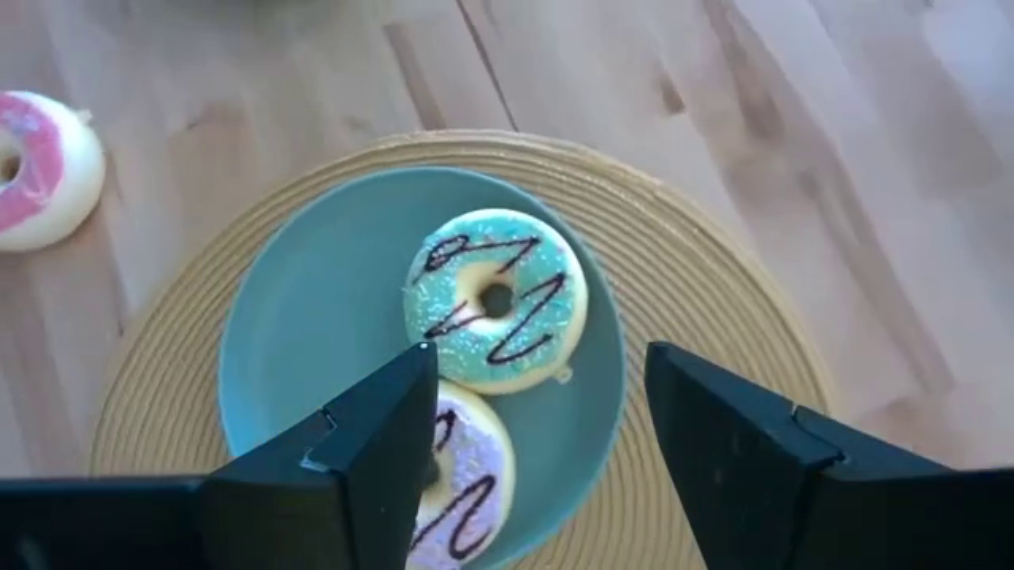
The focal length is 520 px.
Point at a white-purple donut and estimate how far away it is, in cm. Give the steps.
Pixel: (466, 501)
Edge pixels: (439, 477), (512, 490)
Apparent size = sqrt((512 - 439)^2 + (490 - 477)^2) = 74 px
Physical size: about 3.1 cm
Distance = focal length * physical size / apparent size = 520 * 3.1 / 74 = 21.8 cm
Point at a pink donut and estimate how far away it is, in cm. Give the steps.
Pixel: (51, 149)
Edge pixels: (52, 100), (52, 243)
Apparent size = 243 - 100 = 143 px
Physical size: about 7.2 cm
Distance = focal length * physical size / apparent size = 520 * 7.2 / 143 = 26.2 cm
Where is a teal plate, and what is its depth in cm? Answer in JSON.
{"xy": [314, 325], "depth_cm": 25.2}
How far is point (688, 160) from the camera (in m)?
0.264
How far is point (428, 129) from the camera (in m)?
0.272
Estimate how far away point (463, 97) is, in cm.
27.5
